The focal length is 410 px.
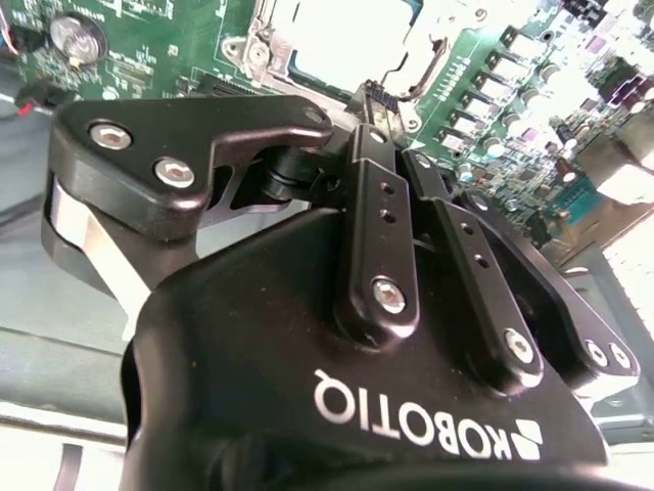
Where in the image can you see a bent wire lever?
(427, 71)

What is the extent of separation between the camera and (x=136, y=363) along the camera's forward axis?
0.056 m

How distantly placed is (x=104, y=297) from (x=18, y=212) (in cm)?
4.4

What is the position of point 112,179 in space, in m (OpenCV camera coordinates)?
(-0.035, -0.011, 0.066)

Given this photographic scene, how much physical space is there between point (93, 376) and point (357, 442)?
0.396 ft

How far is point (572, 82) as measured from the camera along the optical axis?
0.615ft

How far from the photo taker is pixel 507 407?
6.5 cm

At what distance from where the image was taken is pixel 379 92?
5.52 inches

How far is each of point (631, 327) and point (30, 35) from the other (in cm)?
30.8

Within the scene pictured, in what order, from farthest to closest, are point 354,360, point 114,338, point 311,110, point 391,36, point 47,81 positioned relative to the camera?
point 47,81 → point 391,36 → point 114,338 → point 311,110 → point 354,360

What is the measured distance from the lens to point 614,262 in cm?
20.6

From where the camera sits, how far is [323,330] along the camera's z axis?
61mm

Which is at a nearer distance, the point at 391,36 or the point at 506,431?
the point at 506,431

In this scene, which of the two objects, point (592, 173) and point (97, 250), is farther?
point (592, 173)

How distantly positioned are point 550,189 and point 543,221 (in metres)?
0.019

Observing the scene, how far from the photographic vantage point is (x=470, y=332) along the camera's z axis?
0.232 feet

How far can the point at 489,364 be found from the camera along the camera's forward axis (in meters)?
0.065

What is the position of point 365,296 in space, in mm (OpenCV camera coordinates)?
(6, 8, 62)
